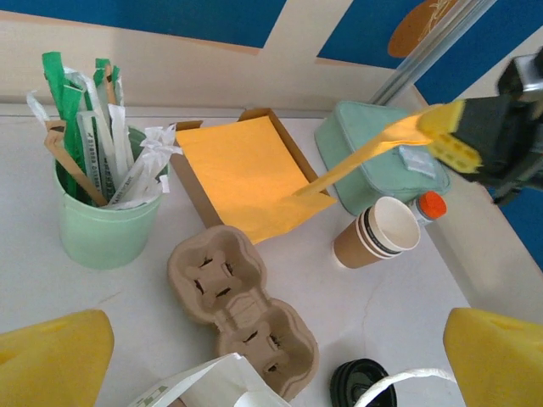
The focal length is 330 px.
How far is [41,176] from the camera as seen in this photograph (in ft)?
1.43

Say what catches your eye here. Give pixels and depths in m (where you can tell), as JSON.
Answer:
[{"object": "mint-green pouch", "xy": [399, 181], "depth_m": 0.630}, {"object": "mustard-yellow sheet", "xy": [365, 156]}]

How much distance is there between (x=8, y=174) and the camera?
420mm

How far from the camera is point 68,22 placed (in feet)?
1.38

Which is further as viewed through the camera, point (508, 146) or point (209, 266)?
point (209, 266)

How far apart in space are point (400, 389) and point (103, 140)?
0.54 m

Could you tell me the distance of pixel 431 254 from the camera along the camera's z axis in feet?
2.33

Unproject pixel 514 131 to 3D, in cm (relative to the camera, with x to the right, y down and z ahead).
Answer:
(19.8, -5.8, 26.9)

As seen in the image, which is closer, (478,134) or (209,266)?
(478,134)

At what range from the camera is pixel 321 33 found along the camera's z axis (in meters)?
0.60

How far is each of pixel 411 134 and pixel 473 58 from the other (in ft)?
1.76

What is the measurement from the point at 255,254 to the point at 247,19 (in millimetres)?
367

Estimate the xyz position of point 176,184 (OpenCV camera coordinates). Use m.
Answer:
(-0.150, -0.029, 0.521)

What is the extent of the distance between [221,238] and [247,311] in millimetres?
96

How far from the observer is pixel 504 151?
26.4cm

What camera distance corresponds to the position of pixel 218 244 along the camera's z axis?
0.43 metres

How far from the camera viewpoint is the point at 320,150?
714mm

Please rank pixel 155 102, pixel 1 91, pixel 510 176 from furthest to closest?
pixel 155 102 > pixel 1 91 > pixel 510 176
